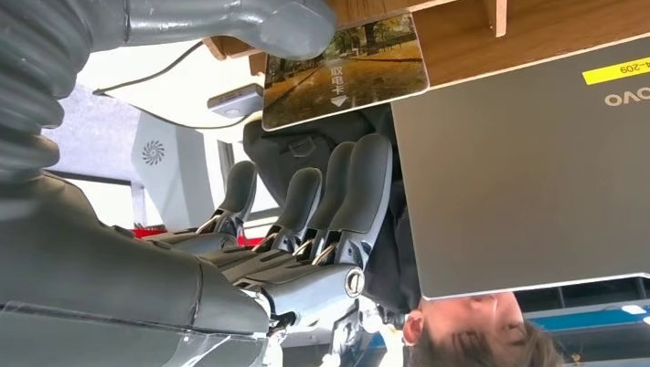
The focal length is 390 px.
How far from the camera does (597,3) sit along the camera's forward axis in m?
0.15

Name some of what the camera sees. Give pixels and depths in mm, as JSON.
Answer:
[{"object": "room key card", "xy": [344, 68], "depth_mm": 134}]

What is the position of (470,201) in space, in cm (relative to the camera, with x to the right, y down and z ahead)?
(10.4, 1.3, 28.0)

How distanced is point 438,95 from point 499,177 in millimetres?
89

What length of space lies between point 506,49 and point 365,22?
5.8 centimetres

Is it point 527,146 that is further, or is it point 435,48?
point 527,146

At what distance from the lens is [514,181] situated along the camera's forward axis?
27.6cm

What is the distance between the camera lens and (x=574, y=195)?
10.24 inches

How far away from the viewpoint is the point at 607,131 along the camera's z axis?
0.897 feet

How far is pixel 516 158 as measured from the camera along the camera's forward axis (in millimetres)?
284

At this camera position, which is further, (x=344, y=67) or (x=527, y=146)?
(x=527, y=146)

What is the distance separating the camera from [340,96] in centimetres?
12.9

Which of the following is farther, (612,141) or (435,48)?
(612,141)

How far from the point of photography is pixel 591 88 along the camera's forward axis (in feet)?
0.95

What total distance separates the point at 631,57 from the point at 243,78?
14.08 inches

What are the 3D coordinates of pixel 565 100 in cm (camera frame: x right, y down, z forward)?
(18.0, -6.2, 29.2)

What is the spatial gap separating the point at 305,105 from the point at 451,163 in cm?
19.5

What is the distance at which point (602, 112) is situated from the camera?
11.02 inches
